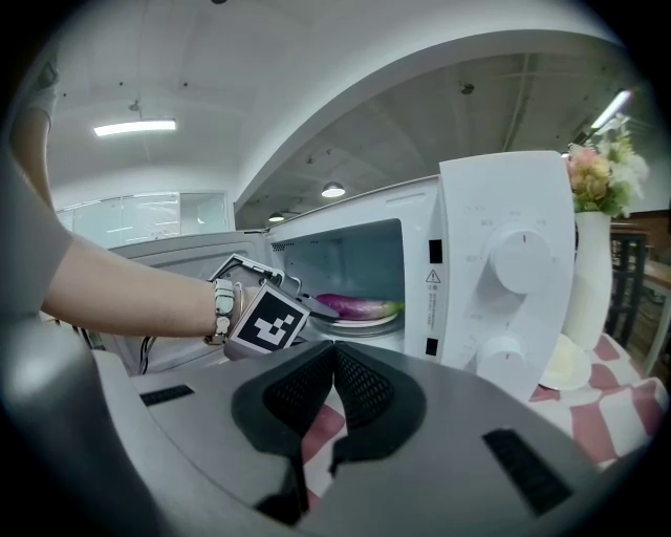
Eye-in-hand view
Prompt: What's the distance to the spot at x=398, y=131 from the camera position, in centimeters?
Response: 257.8 centimeters

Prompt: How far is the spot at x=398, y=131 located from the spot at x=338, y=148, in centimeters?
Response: 135.9 centimeters

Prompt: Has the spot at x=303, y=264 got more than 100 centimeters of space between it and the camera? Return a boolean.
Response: false

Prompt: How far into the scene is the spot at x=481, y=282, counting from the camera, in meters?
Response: 0.089 meters

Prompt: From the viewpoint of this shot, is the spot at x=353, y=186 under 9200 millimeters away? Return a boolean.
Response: true

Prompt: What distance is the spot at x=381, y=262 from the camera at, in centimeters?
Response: 45.0 centimeters

